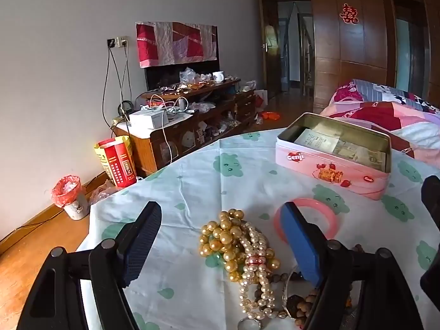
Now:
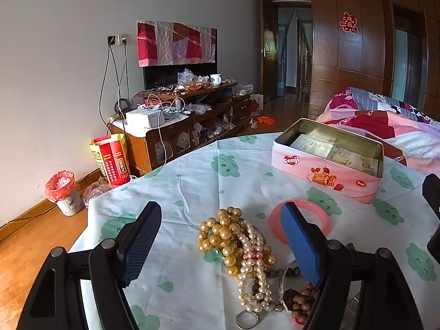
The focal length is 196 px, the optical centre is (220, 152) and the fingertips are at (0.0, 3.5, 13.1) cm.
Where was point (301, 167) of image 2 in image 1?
[306, 163]
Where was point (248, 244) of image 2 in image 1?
[250, 249]
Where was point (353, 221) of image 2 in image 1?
[362, 220]
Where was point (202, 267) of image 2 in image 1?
[203, 272]
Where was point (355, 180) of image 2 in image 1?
[363, 176]
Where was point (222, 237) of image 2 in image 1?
[223, 242]
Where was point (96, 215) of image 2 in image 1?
[97, 221]
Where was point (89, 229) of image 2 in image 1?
[90, 235]
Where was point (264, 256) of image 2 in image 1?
[267, 261]
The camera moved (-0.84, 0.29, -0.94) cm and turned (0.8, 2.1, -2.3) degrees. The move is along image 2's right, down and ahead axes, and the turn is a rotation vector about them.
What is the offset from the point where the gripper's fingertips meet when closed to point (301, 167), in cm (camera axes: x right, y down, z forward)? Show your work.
Match in image 1: (306, 163)
Lens distortion: small
Corrected for the turn = (306, 163) rotated by (-0.8, -2.1, 2.3) degrees = (297, 169)
Shift in x = 297 - 301 = -4 px, too small to triangulate
Estimated depth ≈ 29.4 cm
Right of the camera ≈ 13.1 cm
Down from the camera ≈ 2.3 cm
From the fingertips = (right, down, depth) - fingertips = (13.1, 2.3, 29.4) - (0.0, 3.5, 13.1) = (13.1, -1.2, 16.3) cm
Would closing now pinch that exact spot? no
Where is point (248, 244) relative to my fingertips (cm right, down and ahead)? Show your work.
Match in image 1: (250, 249)
Lens distortion: too large to triangulate
Estimated depth ≈ 16.3 cm
Right of the camera ≈ 2.6 cm
Down from the camera ≈ 8.4 cm
From the fingertips = (right, down, depth) - fingertips = (2.6, 8.4, 16.3) - (0.0, 3.5, 13.1) = (2.6, 4.9, 3.2) cm
Would closing now pinch that exact spot? no
